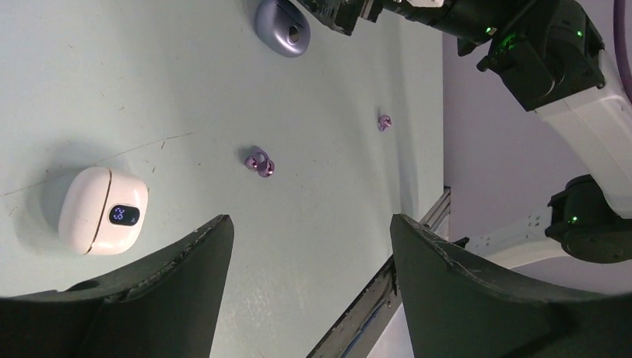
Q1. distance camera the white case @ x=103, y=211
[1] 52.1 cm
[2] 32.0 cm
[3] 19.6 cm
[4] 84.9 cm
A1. 3

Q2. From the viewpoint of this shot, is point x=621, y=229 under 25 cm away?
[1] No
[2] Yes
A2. 1

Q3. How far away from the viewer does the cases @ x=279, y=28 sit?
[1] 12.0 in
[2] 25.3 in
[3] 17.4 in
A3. 1

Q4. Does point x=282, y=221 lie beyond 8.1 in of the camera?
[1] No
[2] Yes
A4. 2

